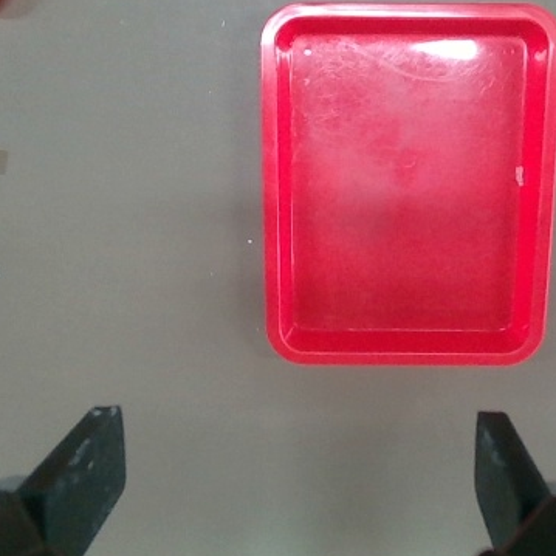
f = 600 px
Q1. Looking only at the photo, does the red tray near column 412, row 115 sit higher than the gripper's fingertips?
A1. Yes.

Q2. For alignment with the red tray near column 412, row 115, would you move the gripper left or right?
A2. Right.

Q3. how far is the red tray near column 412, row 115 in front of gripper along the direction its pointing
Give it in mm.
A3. 405 millimeters.

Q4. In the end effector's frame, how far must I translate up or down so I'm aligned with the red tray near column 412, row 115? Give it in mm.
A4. 98 millimeters up.

